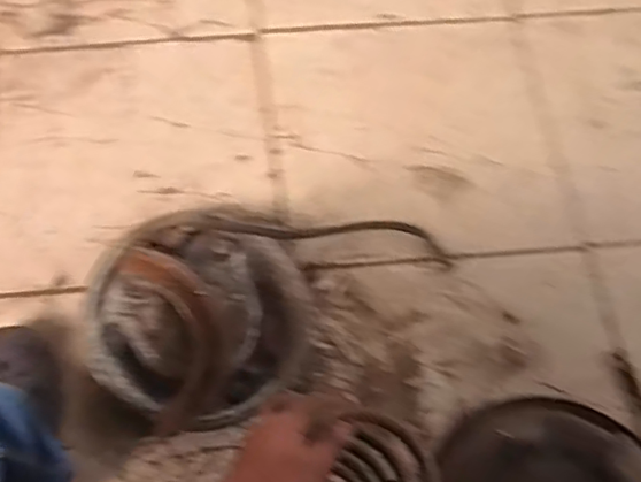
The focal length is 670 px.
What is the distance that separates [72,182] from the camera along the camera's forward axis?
91.6cm

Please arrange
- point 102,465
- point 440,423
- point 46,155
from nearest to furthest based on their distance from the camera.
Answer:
1. point 102,465
2. point 440,423
3. point 46,155

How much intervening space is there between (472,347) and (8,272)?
2.045 feet

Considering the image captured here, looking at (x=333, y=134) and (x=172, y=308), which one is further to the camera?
(x=333, y=134)

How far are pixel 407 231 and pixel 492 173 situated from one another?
0.15m

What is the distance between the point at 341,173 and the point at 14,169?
46.2 centimetres

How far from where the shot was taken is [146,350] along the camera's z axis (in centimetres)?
80.6

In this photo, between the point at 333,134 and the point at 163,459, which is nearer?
the point at 163,459

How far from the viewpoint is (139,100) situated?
3.310 feet

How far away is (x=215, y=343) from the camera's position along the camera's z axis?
0.78 metres

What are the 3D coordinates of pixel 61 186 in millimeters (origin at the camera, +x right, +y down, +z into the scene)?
(-361, -75, 911)

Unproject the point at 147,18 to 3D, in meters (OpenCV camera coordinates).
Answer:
(-0.278, -0.348, 1.091)

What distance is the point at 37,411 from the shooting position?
745 millimetres

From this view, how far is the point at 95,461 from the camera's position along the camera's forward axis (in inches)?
29.61

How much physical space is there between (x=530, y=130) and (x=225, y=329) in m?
0.54

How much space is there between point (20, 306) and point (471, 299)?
59.9 centimetres

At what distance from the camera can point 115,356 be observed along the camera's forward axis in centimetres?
78.4

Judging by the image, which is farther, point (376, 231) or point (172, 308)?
point (376, 231)

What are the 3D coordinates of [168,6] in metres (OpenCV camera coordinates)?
(-0.247, -0.370, 1.104)

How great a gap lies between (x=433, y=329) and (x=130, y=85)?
57.1 centimetres

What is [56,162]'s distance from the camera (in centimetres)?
92.6

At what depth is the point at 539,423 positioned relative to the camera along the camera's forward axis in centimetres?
80.6

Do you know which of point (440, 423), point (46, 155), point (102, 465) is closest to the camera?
point (102, 465)
